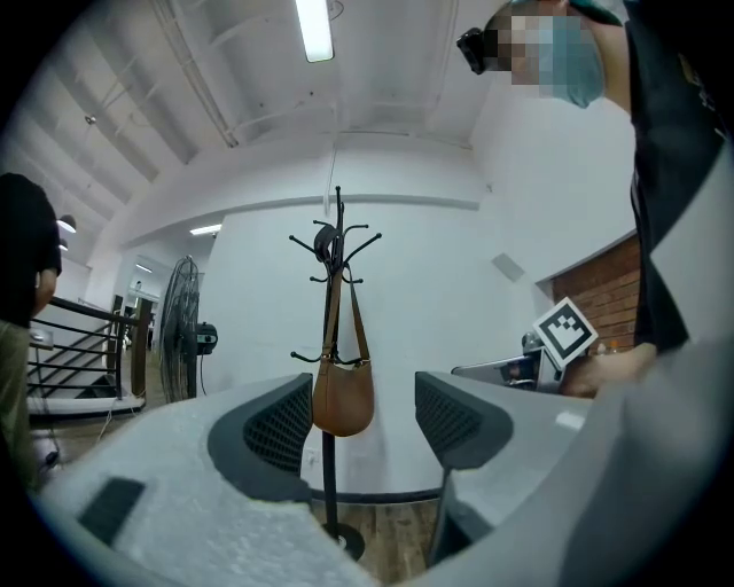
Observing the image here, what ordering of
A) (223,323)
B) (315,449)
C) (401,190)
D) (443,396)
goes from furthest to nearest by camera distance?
(401,190) → (223,323) → (315,449) → (443,396)

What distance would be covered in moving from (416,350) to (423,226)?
878 millimetres

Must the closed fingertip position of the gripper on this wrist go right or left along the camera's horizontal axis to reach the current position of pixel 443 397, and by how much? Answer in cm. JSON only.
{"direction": "right", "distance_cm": 2.5}

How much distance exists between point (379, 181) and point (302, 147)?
3.459ft

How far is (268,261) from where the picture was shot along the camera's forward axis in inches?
45.68

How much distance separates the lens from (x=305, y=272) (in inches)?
44.28

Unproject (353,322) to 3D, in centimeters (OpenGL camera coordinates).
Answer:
(-7.8, -18.4, -101.9)

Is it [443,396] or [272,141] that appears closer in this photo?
[443,396]

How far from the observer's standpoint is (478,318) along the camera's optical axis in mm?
1001

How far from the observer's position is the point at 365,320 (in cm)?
102.2

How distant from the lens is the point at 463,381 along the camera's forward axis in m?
0.069

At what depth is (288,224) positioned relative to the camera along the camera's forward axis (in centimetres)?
125.4

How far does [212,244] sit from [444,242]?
2116 mm

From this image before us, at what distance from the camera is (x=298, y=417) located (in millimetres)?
71

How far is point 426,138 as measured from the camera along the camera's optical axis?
148.6cm

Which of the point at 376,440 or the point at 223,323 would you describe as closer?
the point at 376,440

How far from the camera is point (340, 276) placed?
680 mm

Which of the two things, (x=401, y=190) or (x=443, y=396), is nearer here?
(x=443, y=396)

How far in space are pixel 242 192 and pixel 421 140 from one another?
193.5 cm

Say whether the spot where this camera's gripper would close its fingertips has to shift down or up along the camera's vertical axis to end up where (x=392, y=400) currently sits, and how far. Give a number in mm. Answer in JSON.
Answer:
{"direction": "down", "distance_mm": 553}

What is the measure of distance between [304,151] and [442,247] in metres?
1.674

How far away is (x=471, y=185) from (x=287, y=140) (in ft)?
6.833

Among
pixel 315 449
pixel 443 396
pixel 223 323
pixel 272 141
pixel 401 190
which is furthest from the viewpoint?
pixel 272 141

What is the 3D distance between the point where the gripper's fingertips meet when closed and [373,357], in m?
0.903

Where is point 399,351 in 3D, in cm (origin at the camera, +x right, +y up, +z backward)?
(18.8, -34.4, -95.9)

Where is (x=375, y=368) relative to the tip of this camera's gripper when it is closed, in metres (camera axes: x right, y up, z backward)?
(0.041, -0.382, -0.823)

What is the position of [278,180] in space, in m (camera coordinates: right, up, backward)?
(-0.827, 1.040, -1.349)
